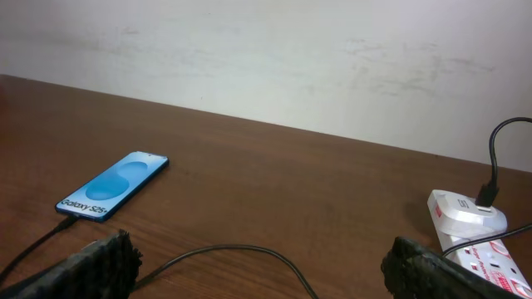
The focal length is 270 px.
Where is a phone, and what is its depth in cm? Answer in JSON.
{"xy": [98, 198], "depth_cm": 35.9}
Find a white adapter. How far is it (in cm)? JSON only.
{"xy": [466, 223], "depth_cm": 30.9}
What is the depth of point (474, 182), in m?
0.48
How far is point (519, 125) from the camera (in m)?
0.50
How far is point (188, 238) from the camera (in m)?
0.32
